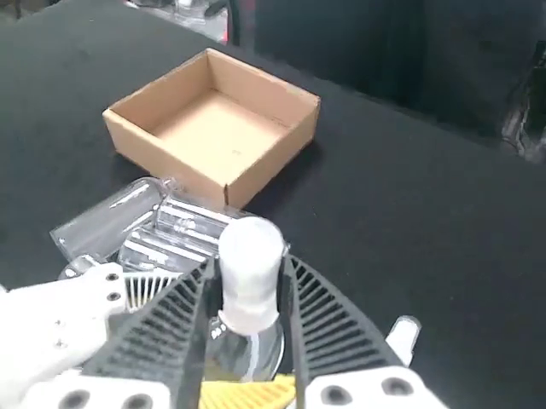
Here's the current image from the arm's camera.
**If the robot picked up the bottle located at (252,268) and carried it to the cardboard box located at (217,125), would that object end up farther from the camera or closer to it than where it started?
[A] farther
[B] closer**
A

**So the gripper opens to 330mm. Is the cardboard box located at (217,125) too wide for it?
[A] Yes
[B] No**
B

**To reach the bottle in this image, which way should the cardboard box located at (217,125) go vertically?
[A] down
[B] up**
A

